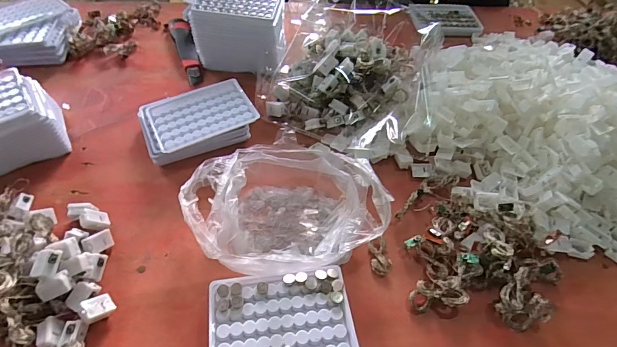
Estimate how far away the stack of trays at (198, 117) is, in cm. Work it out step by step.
Opposite edges: (144, 138), (254, 105)
Actual size across the line of sight ≈ 15.7 cm
Apparent size = √((254 − 144)² + (138 − 105)²) = 115 px
Focal length ≈ 360 px
Depth = focal length × actual size / apparent size = 360 × 15.7 / 115 = 49.1 cm
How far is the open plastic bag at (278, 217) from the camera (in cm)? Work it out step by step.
Opposite edges: (185, 221), (389, 193)
Actual size across the line of sight ≈ 23.1 cm
Apparent size = √((389 − 185)² + (221 − 193)²) = 206 px
Depth = focal length × actual size / apparent size = 360 × 23.1 / 206 = 40.4 cm
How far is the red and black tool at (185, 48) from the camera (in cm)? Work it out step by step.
Opposite edges: (175, 18), (200, 83)
Actual size across the line of sight ≈ 11.7 cm
Apparent size = √((200 − 175)² + (83 − 18)²) = 70 px
Depth = focal length × actual size / apparent size = 360 × 11.7 / 70 = 60.2 cm
